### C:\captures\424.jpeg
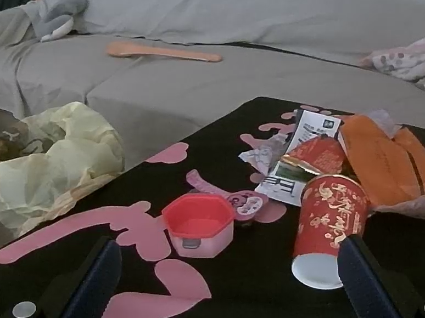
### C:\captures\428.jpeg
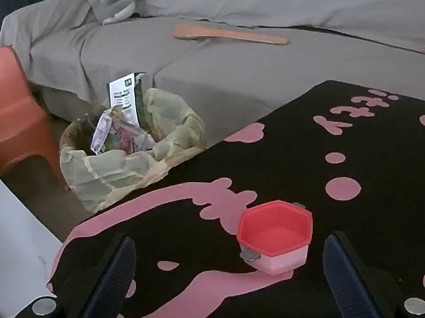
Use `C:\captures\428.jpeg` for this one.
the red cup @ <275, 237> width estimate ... 6.4 centimetres.
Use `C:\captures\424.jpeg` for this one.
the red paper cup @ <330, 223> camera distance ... 25.8 centimetres.
